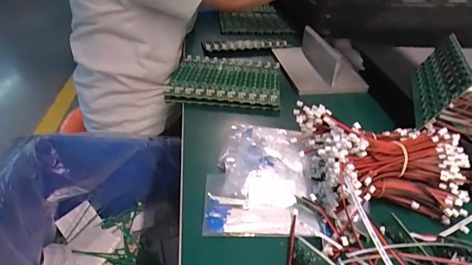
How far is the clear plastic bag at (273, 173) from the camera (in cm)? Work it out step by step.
Edge pixels: (202, 233), (330, 233)
Physical size ~ 15.2 cm
Size in pixels = 330 - 202 = 128 px
Focal length ~ 350 px
Depth = focal length * physical size / size in pixels = 350 * 15.2 / 128 = 41.6 cm
